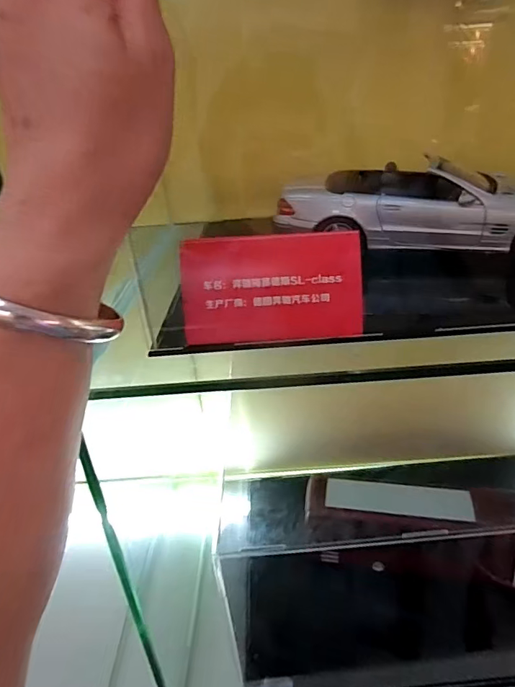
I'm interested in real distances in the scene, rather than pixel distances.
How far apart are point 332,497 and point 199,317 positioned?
0.33 meters

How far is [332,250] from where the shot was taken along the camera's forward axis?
0.845ft

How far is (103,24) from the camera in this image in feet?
0.48

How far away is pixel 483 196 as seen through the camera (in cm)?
31.4

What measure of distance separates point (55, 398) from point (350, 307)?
6.06 inches

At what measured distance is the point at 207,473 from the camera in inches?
25.78

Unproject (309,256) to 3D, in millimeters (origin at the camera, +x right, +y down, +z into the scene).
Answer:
(30, -49, 261)

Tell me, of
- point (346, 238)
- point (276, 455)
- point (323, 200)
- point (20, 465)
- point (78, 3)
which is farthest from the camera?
point (276, 455)

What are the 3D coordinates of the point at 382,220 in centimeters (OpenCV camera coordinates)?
(9.2, -9.0, 33.5)

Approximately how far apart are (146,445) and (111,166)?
516 mm

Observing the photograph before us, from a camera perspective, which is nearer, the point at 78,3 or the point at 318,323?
the point at 78,3

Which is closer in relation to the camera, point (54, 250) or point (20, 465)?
point (54, 250)

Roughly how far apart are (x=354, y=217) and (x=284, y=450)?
0.42 m

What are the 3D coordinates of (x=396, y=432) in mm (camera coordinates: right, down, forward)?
(204, 126, 696)

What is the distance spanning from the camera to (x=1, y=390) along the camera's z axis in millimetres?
175

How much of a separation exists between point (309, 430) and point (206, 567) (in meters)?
0.22

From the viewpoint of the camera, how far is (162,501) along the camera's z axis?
636 mm

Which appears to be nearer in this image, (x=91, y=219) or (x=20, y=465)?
(x=91, y=219)

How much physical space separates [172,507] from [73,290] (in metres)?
0.51

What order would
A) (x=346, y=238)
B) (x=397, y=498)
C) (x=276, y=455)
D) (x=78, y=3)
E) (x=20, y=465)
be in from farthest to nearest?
(x=276, y=455) > (x=397, y=498) > (x=346, y=238) > (x=20, y=465) > (x=78, y=3)

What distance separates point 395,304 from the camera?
51.8 centimetres

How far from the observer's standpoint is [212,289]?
0.870 feet

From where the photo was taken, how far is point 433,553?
0.61 metres
